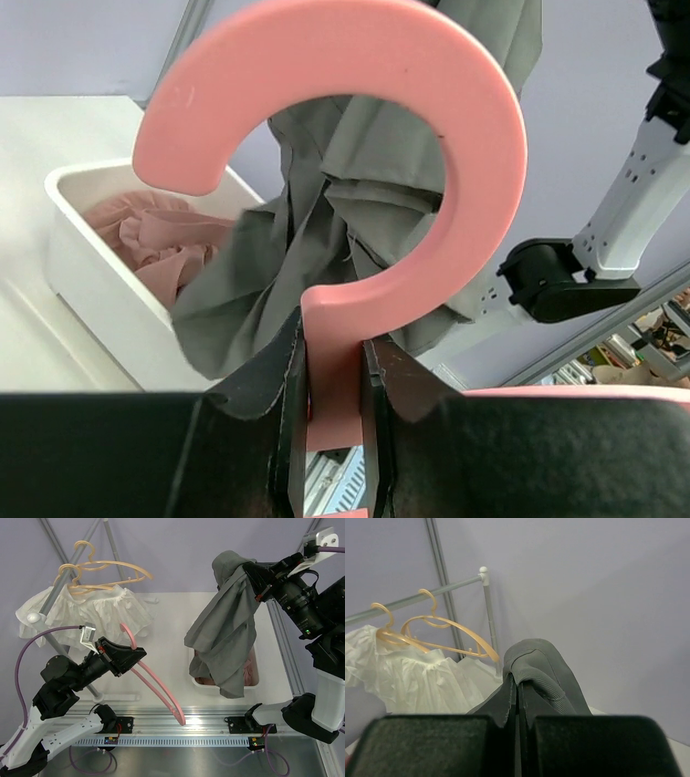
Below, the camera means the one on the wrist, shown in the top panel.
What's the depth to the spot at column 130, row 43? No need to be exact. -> 86 centimetres
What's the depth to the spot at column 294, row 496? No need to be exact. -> 9 centimetres
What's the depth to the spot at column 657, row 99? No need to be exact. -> 41 centimetres
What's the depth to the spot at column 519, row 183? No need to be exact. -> 9 centimetres
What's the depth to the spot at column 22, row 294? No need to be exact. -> 53 centimetres
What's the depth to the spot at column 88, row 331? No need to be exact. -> 54 centimetres
